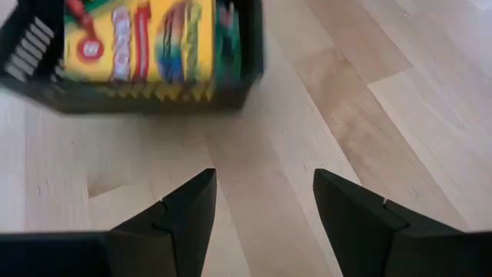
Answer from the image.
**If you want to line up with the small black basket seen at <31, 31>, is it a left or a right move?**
left

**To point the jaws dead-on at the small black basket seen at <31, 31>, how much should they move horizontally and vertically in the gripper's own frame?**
left 14.9 cm, up 6.3 cm

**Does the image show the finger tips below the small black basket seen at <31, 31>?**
yes

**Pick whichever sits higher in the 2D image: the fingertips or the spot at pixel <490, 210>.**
the fingertips

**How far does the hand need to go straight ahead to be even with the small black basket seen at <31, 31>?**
7.8 cm

